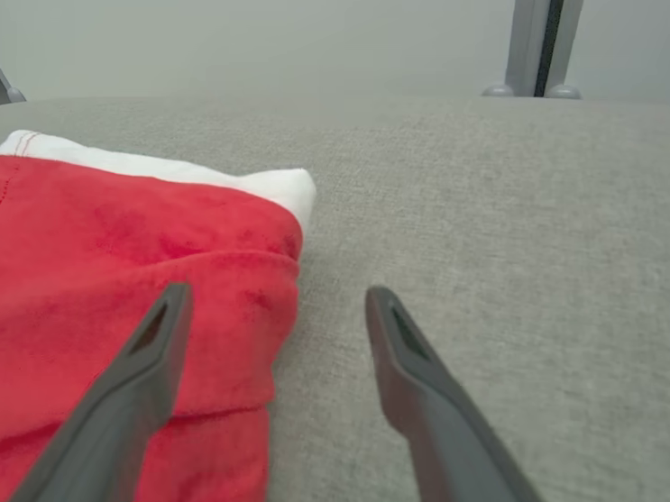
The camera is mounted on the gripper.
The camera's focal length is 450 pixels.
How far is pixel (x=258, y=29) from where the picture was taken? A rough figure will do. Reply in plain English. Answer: The depth is 61 cm.
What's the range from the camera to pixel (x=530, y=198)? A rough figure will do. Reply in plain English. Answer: Estimated at 20 cm.
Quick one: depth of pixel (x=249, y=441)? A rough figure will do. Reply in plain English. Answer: Roughly 12 cm from the viewpoint.
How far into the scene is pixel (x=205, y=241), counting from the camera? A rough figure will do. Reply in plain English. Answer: It's about 13 cm away.
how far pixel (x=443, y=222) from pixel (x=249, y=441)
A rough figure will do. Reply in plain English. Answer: Looks like 12 cm.
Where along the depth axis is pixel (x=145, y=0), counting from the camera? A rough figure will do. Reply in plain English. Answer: Pixel (x=145, y=0) sits about 64 cm away.
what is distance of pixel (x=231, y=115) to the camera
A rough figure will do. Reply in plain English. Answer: The camera is 33 cm from pixel (x=231, y=115).
